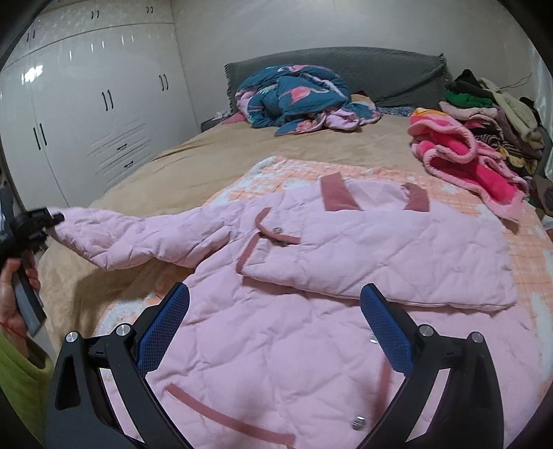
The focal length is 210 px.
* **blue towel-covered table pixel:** no blue towel-covered table visible
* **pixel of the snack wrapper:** not in this picture
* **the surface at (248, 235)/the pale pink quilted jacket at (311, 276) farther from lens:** the surface at (248, 235)
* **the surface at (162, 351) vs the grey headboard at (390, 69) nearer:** the surface at (162, 351)
